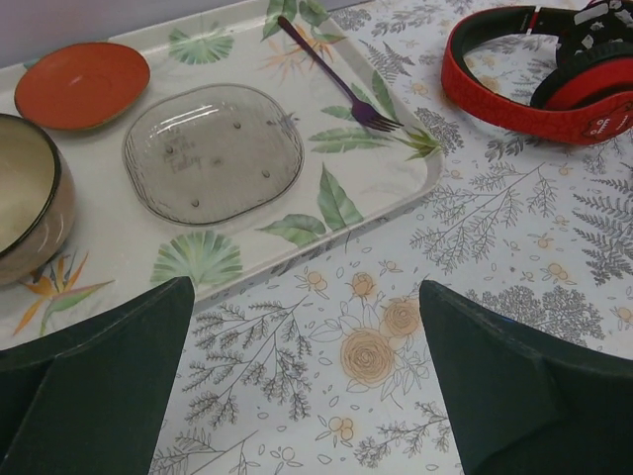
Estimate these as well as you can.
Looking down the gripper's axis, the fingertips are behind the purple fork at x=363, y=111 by 26.2 cm.
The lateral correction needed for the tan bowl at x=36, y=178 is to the left.
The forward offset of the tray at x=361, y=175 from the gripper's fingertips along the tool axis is 18.8 cm.
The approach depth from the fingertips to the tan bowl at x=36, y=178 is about 14.5 cm.
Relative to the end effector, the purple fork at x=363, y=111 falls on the right.
